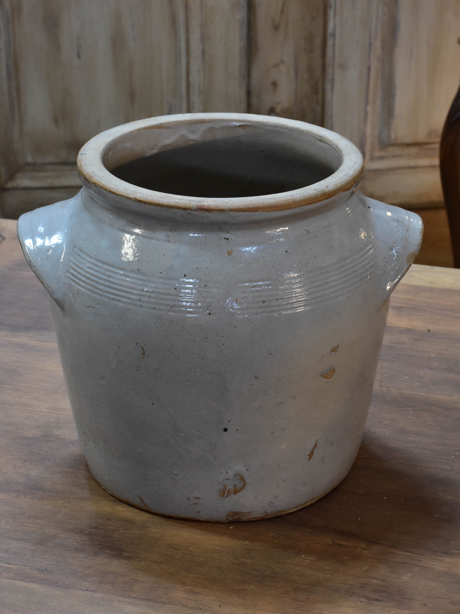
Work out how long the pot mouth opening is. Answer in inches. Reply in plain English.
Answer: Around 9.6 inches, longest side.
Work out how long the brown rim edge is. Answer in inches. Reply in plain English.
Answer: Around 8.2 inches, longest side.
Work out how long the pot base is. Answer in inches. Reply in plain English.
Answer: Around 7.7 inches, longest side.
teleop here, will the stoneware pot fit between the pads at 23 inches open? Reply YES or NO.
Answer: YES
Guess how far the pot mouth opening is from the lens. Answer in inches. Reply in plain English.
Answer: Roughly 38.0 inches from the viewpoint.
Estimate depth: the stoneware pot. Answer in inches. Reply in plain English.
Answer: The stoneware pot sits about 30.3 inches away.
How far away from the viewer does the brown rim edge sit, in inches? Reply in plain English.
Answer: Somewhere near 30.0 inches.
